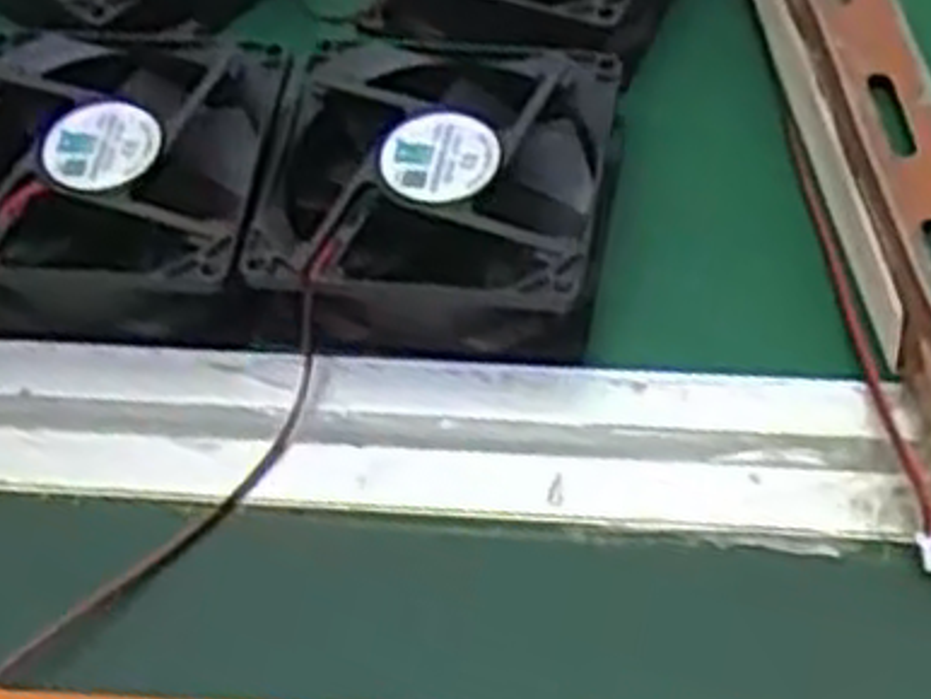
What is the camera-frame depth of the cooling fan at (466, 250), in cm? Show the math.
Opposite edges: (257, 203), (610, 203)
Real size parallel to the image plane ≈ 8.6 cm
Apparent size = 610 − 257 = 353 px
Focal length ≈ 1630 px
Depth = focal length × real size ÷ apparent size = 1630 × 8.6 ÷ 353 = 39.7 cm
